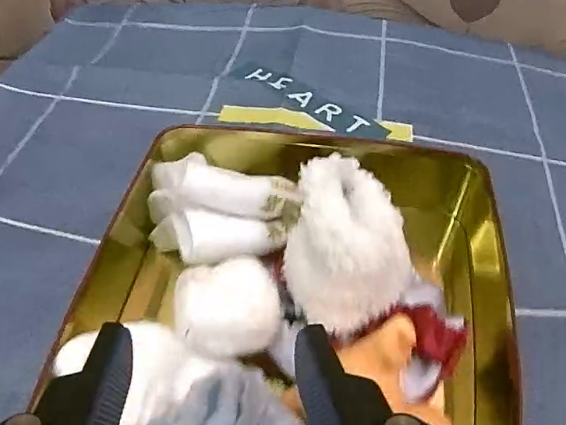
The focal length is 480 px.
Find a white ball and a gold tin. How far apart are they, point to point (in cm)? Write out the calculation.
White ball: at (228, 304), depth: about 17.2 cm
Gold tin: at (493, 230), depth: about 18.8 cm
Difference across the image: about 12.2 cm
Depth difference = 18.8 - 17.2 = 1.6 cm
Distance = sqrt(difference across the image^2 + depth difference^2) = sqrt(12.2^2 + 1.6^2) = 12.3 cm
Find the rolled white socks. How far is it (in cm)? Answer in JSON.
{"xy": [213, 207], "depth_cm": 20.0}
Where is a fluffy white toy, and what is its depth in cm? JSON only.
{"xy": [345, 249], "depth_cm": 15.8}
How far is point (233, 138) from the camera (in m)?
0.248
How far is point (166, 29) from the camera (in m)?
0.421
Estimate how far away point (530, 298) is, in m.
0.208
